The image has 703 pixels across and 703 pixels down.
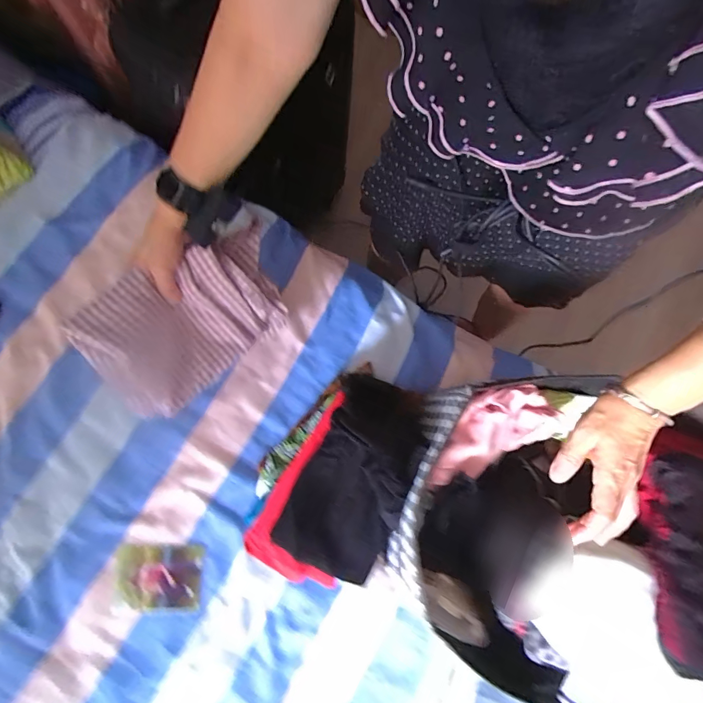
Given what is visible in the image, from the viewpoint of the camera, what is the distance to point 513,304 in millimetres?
746

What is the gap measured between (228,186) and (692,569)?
65.9 centimetres

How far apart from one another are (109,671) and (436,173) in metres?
0.828

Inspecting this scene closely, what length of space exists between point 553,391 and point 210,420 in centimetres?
51.9

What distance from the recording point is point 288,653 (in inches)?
22.58

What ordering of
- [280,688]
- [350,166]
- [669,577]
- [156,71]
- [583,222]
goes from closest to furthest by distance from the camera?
[583,222]
[669,577]
[280,688]
[156,71]
[350,166]

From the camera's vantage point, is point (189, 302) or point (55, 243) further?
point (55, 243)

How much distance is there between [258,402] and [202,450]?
0.111 metres

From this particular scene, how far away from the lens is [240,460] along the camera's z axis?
2.014 ft

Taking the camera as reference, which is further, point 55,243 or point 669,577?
point 55,243

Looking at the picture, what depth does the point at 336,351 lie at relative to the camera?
66.3cm

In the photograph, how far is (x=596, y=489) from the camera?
370 mm

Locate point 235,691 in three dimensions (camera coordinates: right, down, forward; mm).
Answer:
(-165, 486, 561)

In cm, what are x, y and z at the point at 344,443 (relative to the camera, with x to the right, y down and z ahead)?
(-0.9, 11.4, 48.8)

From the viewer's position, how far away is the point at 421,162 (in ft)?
1.757

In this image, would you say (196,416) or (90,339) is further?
(196,416)

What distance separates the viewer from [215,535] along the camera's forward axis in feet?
1.956

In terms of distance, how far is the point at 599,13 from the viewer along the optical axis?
17.9 cm

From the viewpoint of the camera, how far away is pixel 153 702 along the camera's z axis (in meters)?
0.550

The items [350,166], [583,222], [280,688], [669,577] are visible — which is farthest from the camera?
[350,166]

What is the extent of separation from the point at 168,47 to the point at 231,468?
2.397 ft

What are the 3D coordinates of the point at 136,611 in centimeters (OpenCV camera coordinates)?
(-31.1, 37.7, 57.0)

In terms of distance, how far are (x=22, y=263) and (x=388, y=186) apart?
2.013 ft
